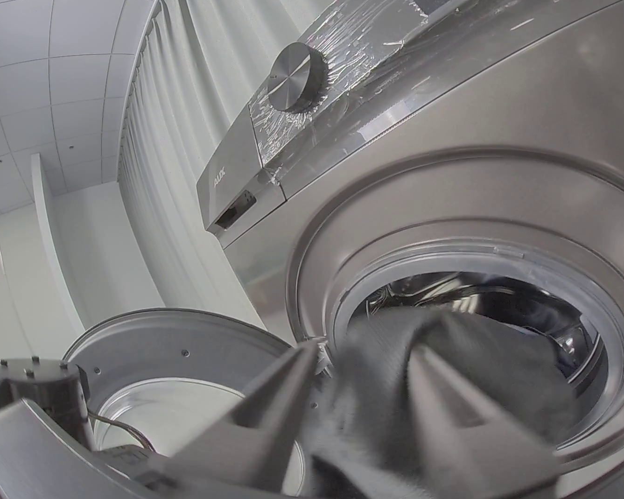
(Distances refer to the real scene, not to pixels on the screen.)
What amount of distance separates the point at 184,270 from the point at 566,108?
2542mm

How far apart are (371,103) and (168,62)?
1983 mm

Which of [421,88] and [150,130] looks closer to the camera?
[421,88]

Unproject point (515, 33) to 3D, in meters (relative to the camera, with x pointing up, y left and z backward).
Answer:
(0.116, -0.106, -0.069)

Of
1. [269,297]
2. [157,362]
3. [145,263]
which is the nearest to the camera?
[157,362]

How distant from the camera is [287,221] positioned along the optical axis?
0.26m

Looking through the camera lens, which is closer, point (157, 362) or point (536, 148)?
point (536, 148)

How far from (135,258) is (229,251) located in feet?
13.38

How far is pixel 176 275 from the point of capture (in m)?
2.46

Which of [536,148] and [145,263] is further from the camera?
[145,263]

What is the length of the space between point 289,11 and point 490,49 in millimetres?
984

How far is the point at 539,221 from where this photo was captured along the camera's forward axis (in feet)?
0.37

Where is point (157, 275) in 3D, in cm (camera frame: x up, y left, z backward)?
(-40.8, 219.9, -323.9)

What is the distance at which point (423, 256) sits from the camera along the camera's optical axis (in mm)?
176

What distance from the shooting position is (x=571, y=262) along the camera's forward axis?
10.6 cm

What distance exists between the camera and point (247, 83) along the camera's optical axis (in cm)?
89.6

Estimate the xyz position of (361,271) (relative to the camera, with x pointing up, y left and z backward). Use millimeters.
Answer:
(-21, -46, -228)

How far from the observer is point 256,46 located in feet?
2.63

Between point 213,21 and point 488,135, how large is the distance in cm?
150.5

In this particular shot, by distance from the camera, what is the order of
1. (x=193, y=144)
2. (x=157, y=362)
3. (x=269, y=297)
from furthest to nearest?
(x=193, y=144), (x=269, y=297), (x=157, y=362)

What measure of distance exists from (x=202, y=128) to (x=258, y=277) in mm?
1229

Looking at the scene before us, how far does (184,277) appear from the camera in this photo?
2296mm

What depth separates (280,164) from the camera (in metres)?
0.22
